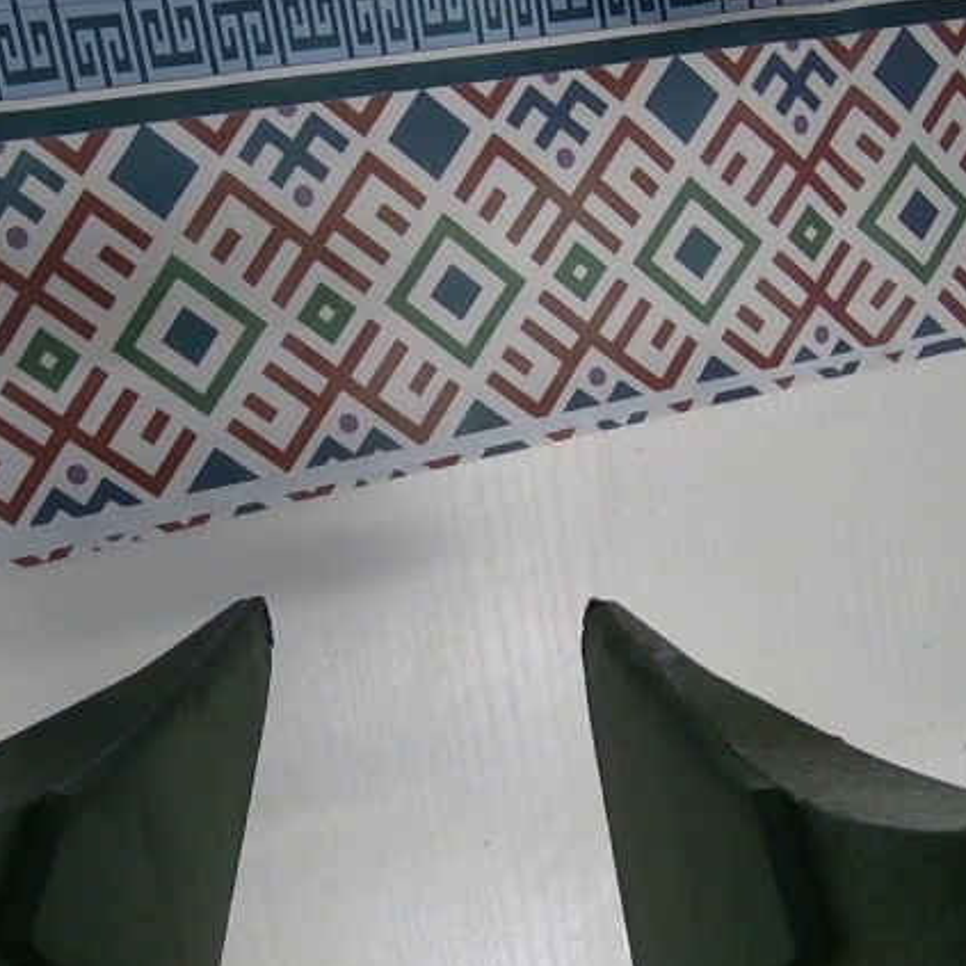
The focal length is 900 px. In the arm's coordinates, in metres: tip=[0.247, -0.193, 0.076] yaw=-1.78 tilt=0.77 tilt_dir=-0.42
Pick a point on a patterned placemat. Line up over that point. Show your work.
Patterned placemat: pixel (26, 352)
Where the gripper would land: (370, 550)
Offset right in the image ≈ -0.075 m
Offset up in the image ≈ 0.046 m
Image right, in the arm's axes = (cos(yaw), sin(yaw)) = (cos(-1.78), sin(-1.78)) = (-0.208, -0.978)
Image up, in the arm's axes = (-sin(yaw), cos(yaw)) = (0.978, -0.208)
Move = offset right × image right + offset up × image up = -0.075 × (-0.208, -0.978) + 0.046 × (0.978, -0.208) = (0.061, 0.064) m
New position = tip + move = (0.247, -0.193) + (0.061, 0.064) = (0.308, -0.129) m
Distance to move = √(0.061² + 0.064²) = 0.088 m
Lined up to begin with (within 0.02 m)? 0.088 ≥ 0.02, so no
